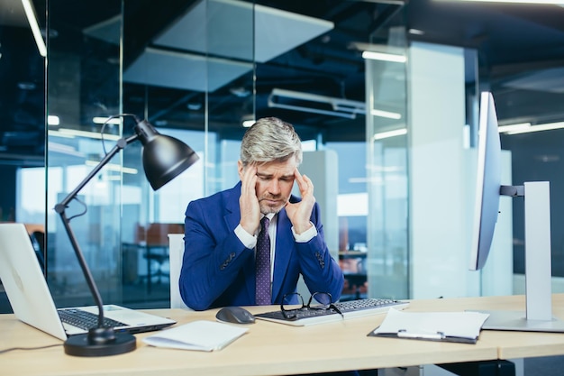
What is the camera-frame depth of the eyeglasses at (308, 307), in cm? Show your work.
Edge pixels: (281, 312), (340, 310)
Physical size across the view ≈ 19.6 cm
Apparent size = √((340 - 281)² + (312 - 310)²) = 59 px
Focal length ≈ 570 px
Distance from the camera = focal length · physical size / apparent size = 570 · 19.6 / 59 = 189.4 cm
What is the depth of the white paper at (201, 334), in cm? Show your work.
Edge pixels: (148, 336), (241, 336)
Physical size across the view ≈ 23.0 cm
Apparent size = 241 - 148 = 93 px
Distance from the camera = focal length · physical size / apparent size = 570 · 23.0 / 93 = 141.0 cm
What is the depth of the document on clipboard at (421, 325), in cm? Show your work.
Edge pixels: (368, 335), (488, 314)
Physical size across the view ≈ 33.3 cm
Apparent size = √((488 - 368)² + (335 - 314)²) = 122 px
Distance from the camera = focal length · physical size / apparent size = 570 · 33.3 / 122 = 155.6 cm
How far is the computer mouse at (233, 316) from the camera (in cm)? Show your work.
Edge pixels: (215, 315), (254, 317)
Physical size across the view ≈ 11.7 cm
Apparent size = √((254 - 215)² + (317 - 315)²) = 39 px
Distance from the camera = focal length · physical size / apparent size = 570 · 11.7 / 39 = 171.0 cm
